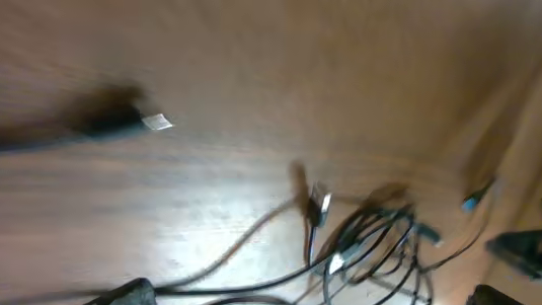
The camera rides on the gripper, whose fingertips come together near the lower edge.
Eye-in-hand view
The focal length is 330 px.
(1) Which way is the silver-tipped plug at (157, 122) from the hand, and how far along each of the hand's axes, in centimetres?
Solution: left by 5.9 centimeters, up by 3.9 centimeters, forward by 4.8 centimeters
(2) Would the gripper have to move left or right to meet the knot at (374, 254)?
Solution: right
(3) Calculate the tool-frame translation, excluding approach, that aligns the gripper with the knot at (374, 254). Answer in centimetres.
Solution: right by 5.1 centimeters, down by 12.1 centimeters
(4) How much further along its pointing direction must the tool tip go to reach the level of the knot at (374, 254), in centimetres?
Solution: 17.4 centimeters
